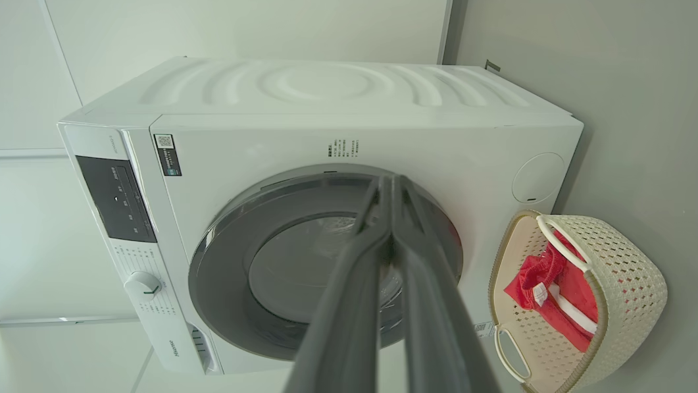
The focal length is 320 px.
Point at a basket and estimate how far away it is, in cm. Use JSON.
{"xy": [623, 276], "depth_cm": 40.7}
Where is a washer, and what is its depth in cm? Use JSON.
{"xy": [231, 151], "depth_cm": 44.4}
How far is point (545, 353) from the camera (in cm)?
58.0
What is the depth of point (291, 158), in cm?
48.2
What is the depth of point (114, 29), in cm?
86.9
